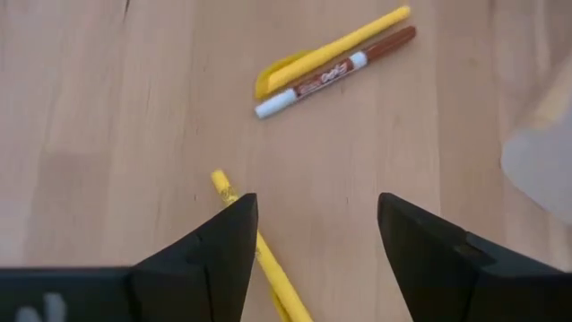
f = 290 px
Looking at the spot at (524,90) and the spot at (20,182), the camera sits closer to the spot at (20,182).
In this image, the depth of the spot at (134,185) is roughly 19.5 centimetres.
As the crow flies, the spot at (20,182) to the white cap at (276,103) is 17.9 centimetres.
The range from the camera to the thin yellow marker at (281,283) is 18.5 centimetres.
The 3D distance between the spot at (134,185) and the thin yellow marker at (281,283) comes to 11.7 centimetres.
A string stretched from the spot at (144,210) to the spot at (524,90) would measure 30.0 centimetres.
From the lens, the white cap at (276,103) is about 20.4 centimetres away.
